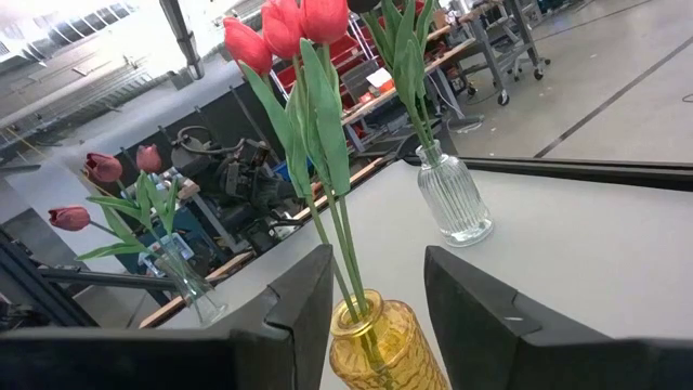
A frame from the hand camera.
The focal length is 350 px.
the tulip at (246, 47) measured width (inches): 1.0
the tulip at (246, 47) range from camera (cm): 25.9
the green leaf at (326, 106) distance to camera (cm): 23.3
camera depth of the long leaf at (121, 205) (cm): 49.4
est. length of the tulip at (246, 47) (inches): 1.6
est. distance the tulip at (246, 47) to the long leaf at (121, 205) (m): 0.361
